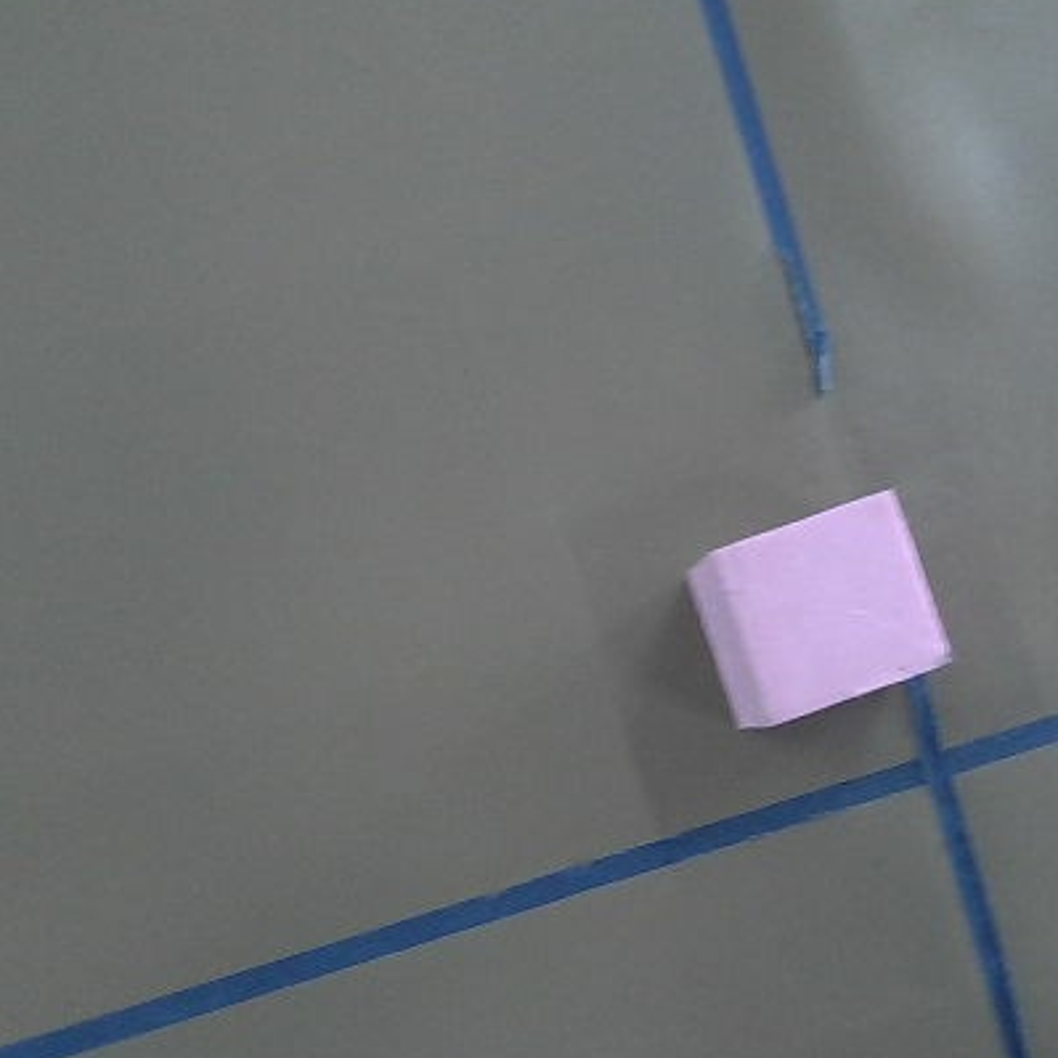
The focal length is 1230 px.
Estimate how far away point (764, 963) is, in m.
0.441
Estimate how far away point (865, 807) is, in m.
0.451
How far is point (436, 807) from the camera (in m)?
0.431
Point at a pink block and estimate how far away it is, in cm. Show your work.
Pixel: (820, 616)
Opposite edges: (712, 648), (923, 575)
Apparent span = sqrt((923 - 712)**2 + (648 - 575)**2) = 223 px
True span ~ 7.5 cm
Depth = focal length * true span / apparent span = 1230 * 7.5 / 223 = 41.4 cm
